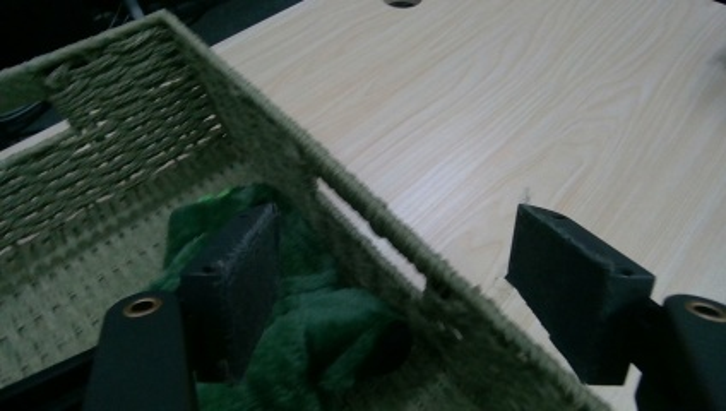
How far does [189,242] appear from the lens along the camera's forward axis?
229mm

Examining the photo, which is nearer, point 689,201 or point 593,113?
point 689,201

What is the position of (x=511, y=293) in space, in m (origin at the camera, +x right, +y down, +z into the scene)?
(0.100, 0.059, 0.251)

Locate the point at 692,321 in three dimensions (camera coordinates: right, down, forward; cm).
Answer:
(5.4, 1.9, 6.1)

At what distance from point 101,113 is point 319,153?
0.596 feet

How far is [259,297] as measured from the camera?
8.7cm

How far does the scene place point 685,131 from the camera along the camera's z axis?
1.080ft

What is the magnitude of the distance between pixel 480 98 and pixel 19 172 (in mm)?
365

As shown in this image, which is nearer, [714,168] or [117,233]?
[117,233]

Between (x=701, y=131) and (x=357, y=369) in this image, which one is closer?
(x=357, y=369)

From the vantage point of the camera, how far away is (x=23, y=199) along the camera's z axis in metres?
0.252

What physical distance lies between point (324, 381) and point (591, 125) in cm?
31.6

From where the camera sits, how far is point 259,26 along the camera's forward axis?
0.430m

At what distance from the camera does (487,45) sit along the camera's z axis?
15.86 inches

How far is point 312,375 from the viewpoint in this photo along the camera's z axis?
17.5 centimetres

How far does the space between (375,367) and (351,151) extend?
0.191 meters

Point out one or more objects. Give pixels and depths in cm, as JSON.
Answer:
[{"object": "cloth", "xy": [326, 334], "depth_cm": 17.4}, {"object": "basket", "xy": [129, 110], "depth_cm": 25.8}]

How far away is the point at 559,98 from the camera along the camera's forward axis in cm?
35.5
